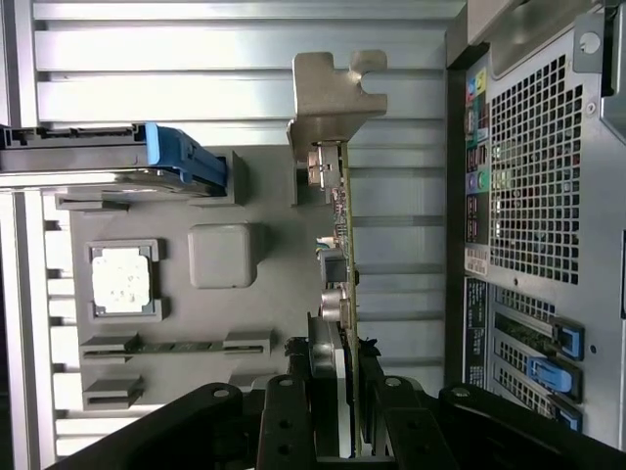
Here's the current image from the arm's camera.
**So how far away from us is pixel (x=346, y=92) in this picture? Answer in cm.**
11.0 cm.

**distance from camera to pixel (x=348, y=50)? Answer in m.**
0.303 m.

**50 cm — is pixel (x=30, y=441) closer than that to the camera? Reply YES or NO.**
YES.

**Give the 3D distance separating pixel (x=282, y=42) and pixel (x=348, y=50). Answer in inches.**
2.1 in.

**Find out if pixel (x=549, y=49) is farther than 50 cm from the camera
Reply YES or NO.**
NO.

